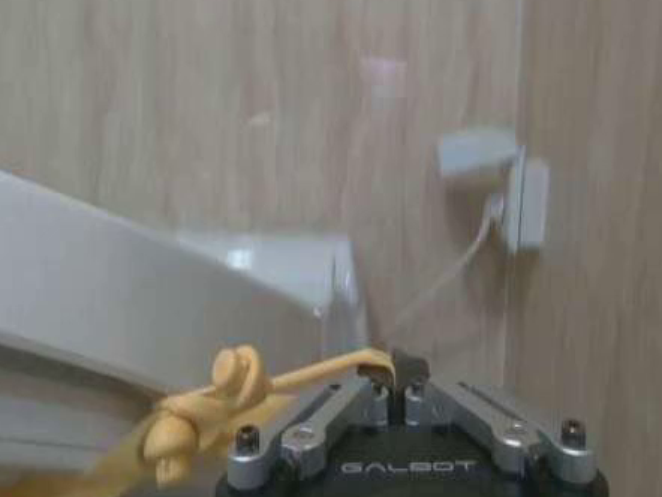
The point at column 535, row 199 or the point at column 20, row 50: which one is nearer the camera? Weighing the point at column 535, row 199 against the point at column 20, row 50 for camera distance, the nearer is the point at column 535, row 199.
What is the depth value of the point at column 460, row 198? The estimated depth of the point at column 460, row 198 from the camera is 750 millimetres.
Measure how far the point at column 390, row 307 and the point at column 460, row 198 are from each other. The segment joining the point at column 390, row 307 and the point at column 460, row 198 has a length of 175 millimetres.
Find the distance between the point at column 415, row 66 and the camera. The depth of the point at column 415, row 66 is 742 millimetres.
Depth reading at the point at column 196, row 184? From the lens, the point at column 196, row 184 is about 785 millimetres away.
Depth to the point at column 119, row 20, please. From the lens, the point at column 119, row 20 is about 763 millimetres away.
Could you estimate how far the point at column 390, row 307 is from the camera? From the lens, the point at column 390, row 307 is about 788 millimetres away.
